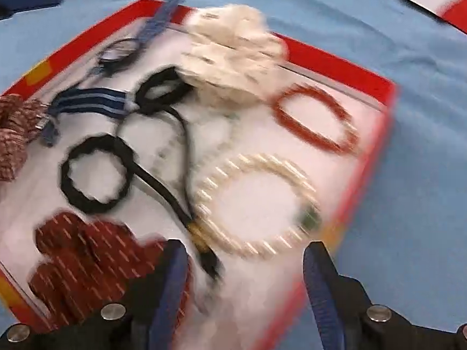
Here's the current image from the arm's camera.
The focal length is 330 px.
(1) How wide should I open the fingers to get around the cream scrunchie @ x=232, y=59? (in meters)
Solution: about 0.068 m
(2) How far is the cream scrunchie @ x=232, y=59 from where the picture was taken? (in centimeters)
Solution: about 22.1 cm
